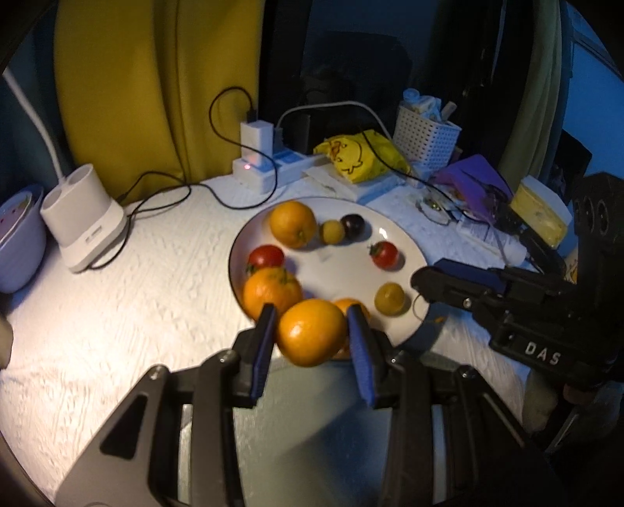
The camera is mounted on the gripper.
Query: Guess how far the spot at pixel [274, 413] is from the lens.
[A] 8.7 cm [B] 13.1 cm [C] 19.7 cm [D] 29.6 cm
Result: [B] 13.1 cm
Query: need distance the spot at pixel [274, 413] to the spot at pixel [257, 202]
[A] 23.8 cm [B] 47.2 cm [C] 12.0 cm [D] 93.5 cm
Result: [A] 23.8 cm
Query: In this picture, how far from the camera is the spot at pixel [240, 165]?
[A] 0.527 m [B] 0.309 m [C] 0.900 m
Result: [B] 0.309 m
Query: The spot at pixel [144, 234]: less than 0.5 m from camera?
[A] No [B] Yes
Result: [B] Yes
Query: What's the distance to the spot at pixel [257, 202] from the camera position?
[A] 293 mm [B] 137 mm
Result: [A] 293 mm
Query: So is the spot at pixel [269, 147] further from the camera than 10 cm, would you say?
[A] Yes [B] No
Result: [A] Yes
